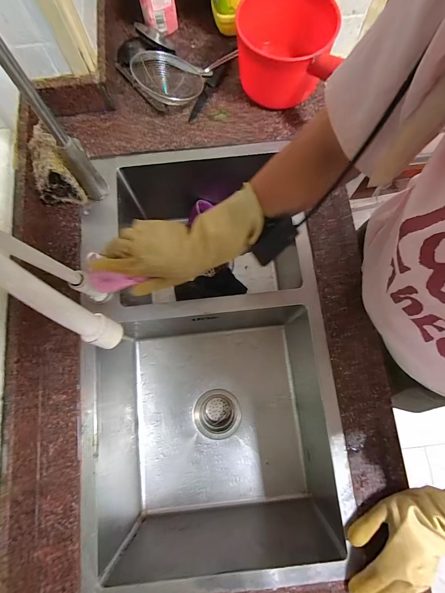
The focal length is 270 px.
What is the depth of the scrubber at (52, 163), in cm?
47.1
